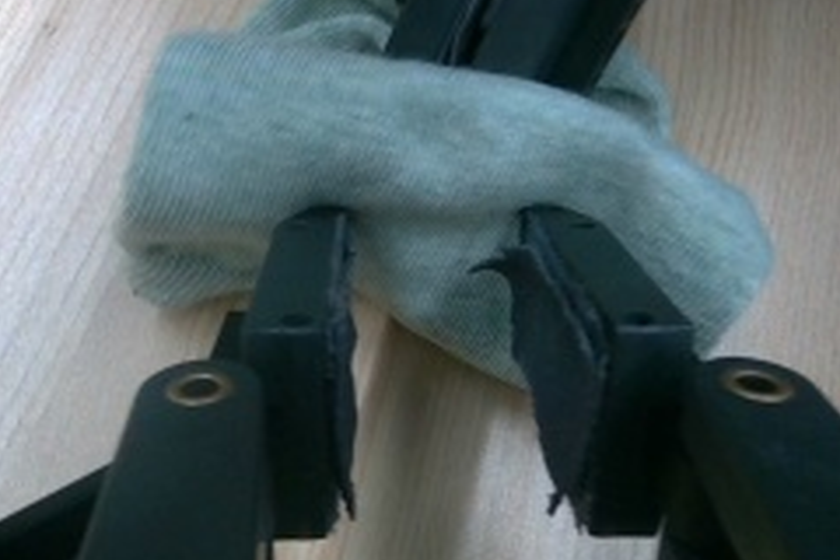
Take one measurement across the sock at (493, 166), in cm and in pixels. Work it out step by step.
True size ≈ 7.8 cm
Edges: (147, 88), (762, 227)
Apparent size = √((762 - 147)² + (227 - 88)²) = 631 px
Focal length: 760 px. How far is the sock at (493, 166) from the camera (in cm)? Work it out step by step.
Distance = focal length · true size / apparent size = 760 · 7.8 / 631 = 9.4 cm
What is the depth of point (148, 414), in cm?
6.7
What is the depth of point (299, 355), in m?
0.07
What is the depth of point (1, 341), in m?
0.12
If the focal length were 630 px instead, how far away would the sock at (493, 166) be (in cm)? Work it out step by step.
Distance = focal length · true size / apparent size = 630 · 7.8 / 631 = 7.8 cm
